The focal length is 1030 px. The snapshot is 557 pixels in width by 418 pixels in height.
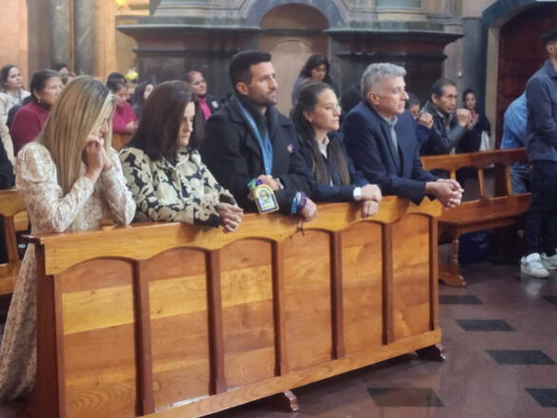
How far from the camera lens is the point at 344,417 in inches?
173

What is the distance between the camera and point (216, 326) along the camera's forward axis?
4.18m

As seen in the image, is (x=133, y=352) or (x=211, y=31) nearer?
(x=133, y=352)

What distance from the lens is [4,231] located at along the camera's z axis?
510 cm

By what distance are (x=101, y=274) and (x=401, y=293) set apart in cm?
183

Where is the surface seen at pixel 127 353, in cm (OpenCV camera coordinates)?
(-57, 55, 390)

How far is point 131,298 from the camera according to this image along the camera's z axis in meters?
3.90

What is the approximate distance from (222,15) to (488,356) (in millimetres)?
5823

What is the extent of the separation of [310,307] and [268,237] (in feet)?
1.44

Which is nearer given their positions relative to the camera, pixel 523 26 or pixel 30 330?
pixel 30 330

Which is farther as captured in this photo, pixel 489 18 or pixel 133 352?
pixel 489 18

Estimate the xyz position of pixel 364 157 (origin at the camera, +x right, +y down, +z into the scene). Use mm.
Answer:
(441, -261, 5267)

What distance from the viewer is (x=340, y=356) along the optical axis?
476 centimetres

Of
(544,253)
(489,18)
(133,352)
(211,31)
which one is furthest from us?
(489,18)

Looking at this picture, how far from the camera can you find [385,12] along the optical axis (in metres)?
10.2

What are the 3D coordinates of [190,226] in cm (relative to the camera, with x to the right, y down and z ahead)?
(-35, 7, 406)

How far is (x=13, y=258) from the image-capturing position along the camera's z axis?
5100 millimetres

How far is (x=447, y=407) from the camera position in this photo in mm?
4533

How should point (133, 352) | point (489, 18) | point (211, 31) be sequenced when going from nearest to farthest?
point (133, 352), point (211, 31), point (489, 18)

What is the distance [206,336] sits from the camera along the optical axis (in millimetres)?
4176

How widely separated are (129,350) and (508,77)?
36.8ft

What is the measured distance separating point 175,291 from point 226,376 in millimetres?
465

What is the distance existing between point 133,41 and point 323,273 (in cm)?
1052
